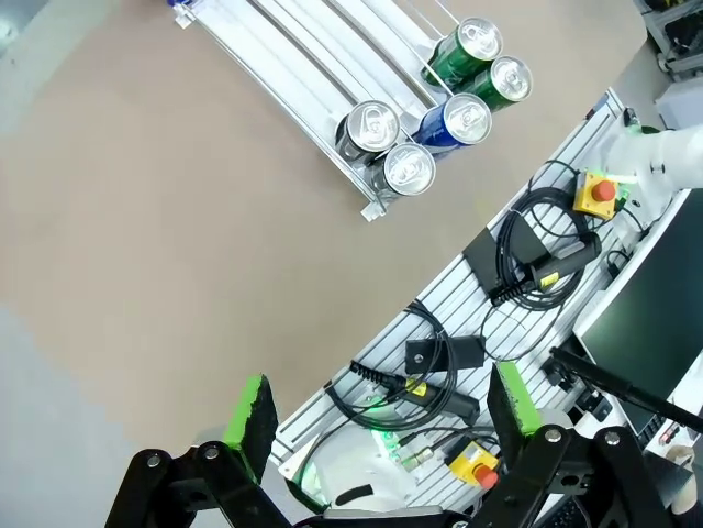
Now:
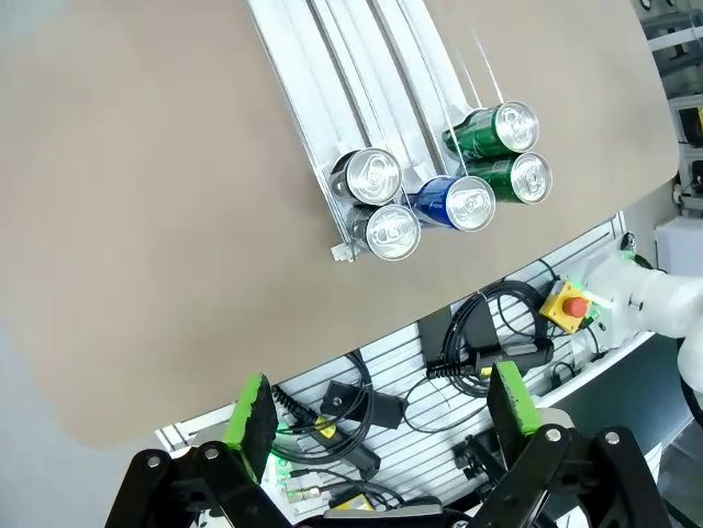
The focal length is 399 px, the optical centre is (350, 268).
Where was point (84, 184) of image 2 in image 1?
[103, 219]
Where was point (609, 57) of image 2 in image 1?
out of view
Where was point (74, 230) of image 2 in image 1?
[103, 264]
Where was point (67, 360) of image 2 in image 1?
[122, 391]
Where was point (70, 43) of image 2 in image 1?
[58, 93]
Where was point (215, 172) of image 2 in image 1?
[226, 176]
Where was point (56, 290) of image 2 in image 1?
[98, 326]
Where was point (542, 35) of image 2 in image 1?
out of view
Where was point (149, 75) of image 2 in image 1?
[142, 103]
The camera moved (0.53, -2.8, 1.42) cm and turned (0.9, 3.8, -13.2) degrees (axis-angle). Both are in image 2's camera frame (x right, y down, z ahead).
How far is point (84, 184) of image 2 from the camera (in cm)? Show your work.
In image 1: (103, 219)
Lens distortion: too large to triangulate
Estimated depth ≈ 41.6 cm
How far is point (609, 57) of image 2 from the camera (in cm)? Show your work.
In image 1: out of view, so can't triangulate
Estimated depth ≈ 51.0 cm
